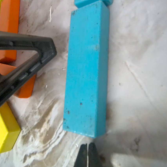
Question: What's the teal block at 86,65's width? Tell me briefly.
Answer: The real-world width of the teal block at 86,65 is close to 31 millimetres.

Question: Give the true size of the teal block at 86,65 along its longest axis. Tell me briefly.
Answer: Measured along its longest side, the teal block at 86,65 is about 87 millimetres.

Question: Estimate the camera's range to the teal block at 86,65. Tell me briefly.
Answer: Seen from the camera, the teal block at 86,65 lies at a depth of 92 millimetres.

